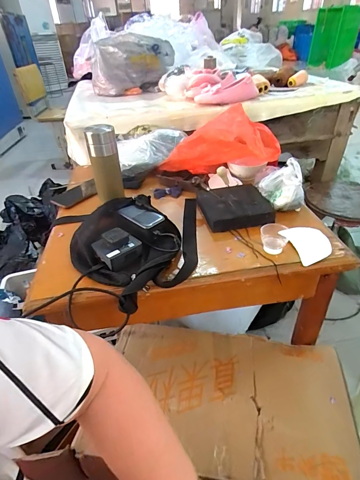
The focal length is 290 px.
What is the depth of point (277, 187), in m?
0.639
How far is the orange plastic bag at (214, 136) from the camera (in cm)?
81.2
